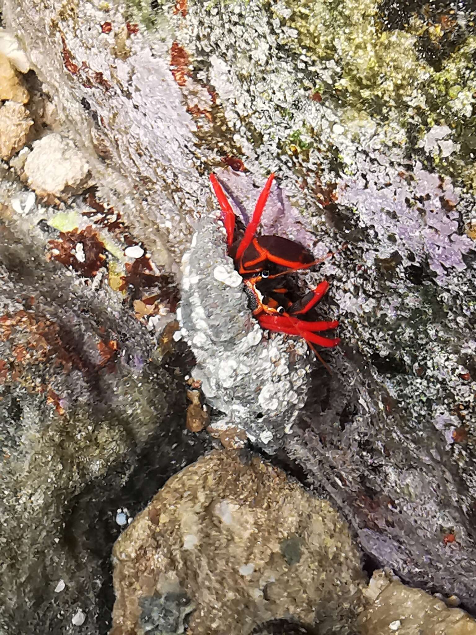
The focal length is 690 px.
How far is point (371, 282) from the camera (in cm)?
9.8
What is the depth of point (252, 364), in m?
0.109
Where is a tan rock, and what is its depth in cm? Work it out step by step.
Location: (56, 167)
Edges: (38, 140), (72, 193)
Span in pixels = √((72 - 38)² + (193 - 140)²) = 63 px
True span ≈ 1.0 cm
Depth = focal length × true span / span in pixels = 690 × 1.0 / 63 = 11.0 cm
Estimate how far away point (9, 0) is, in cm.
11.5
